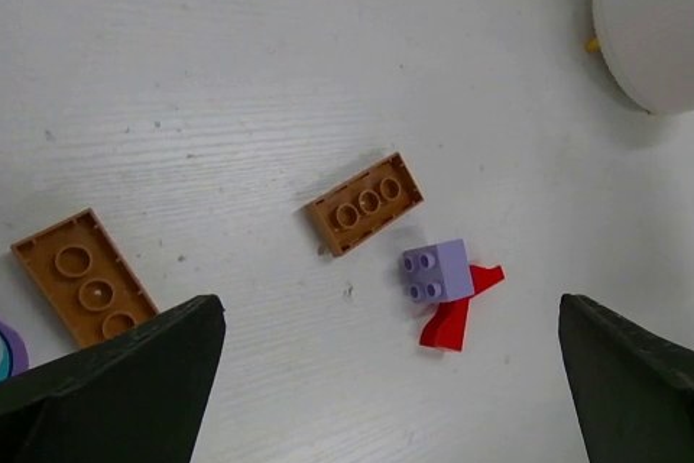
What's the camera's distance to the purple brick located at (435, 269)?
30.5 centimetres
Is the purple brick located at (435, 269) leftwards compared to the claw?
no
